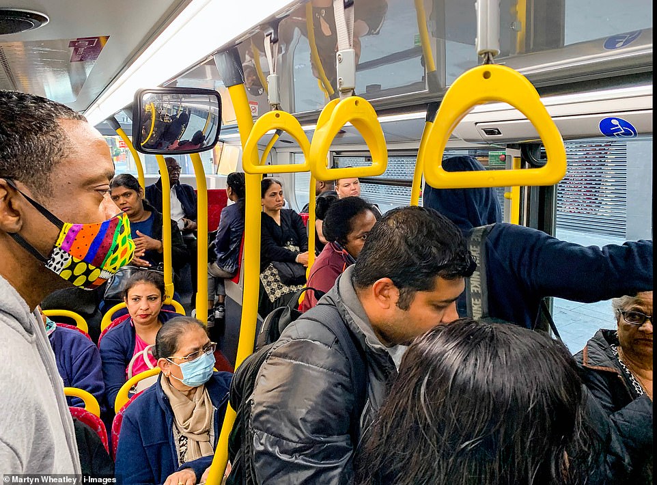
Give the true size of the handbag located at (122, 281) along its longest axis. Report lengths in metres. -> 0.30 meters
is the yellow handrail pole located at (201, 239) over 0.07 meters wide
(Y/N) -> N
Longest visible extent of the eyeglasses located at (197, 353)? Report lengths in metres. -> 0.17 meters
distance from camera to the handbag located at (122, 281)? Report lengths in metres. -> 3.20 meters
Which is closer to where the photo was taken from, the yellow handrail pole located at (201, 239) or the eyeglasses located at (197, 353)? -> the eyeglasses
